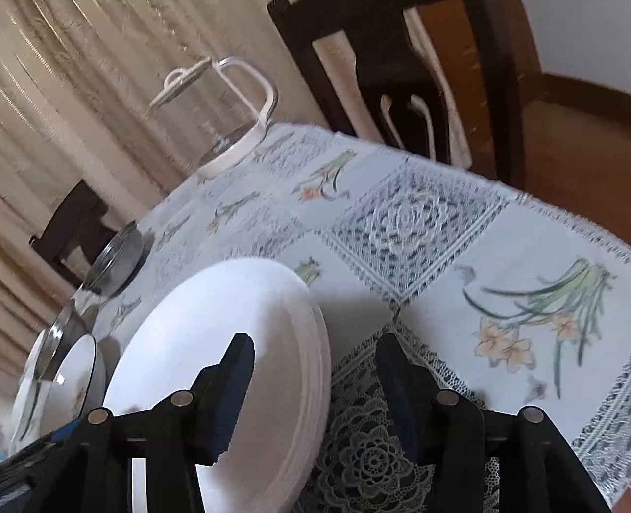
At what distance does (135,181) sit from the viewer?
2.164ft

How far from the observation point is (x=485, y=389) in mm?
100

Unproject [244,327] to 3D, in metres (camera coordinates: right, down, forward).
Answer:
(-0.045, 0.045, 0.183)

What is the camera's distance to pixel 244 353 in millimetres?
105

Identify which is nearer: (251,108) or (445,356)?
(445,356)

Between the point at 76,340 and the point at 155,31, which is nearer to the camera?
the point at 76,340

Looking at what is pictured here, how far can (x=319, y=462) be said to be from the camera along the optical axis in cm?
11.3

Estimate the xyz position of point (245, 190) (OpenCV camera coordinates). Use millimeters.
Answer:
(-88, -84, 368)

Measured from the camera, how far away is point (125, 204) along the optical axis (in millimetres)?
679

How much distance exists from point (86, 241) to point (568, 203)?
5.647 feet

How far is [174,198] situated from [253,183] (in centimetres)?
27.1

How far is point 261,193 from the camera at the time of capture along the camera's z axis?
13.01 inches

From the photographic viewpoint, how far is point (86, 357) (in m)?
0.273

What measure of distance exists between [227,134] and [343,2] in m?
0.302

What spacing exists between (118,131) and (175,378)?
2.369ft

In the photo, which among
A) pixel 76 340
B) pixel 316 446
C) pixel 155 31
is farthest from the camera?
pixel 155 31

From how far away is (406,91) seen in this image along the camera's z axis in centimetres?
37.9

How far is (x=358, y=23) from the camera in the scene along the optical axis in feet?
1.103

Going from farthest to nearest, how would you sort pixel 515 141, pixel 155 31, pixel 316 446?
pixel 155 31, pixel 515 141, pixel 316 446

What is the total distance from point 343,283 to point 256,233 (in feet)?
0.409

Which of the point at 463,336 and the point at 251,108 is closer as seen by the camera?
the point at 463,336

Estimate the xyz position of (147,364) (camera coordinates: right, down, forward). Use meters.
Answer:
(-0.132, 0.085, 0.200)

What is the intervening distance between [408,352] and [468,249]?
0.212 ft
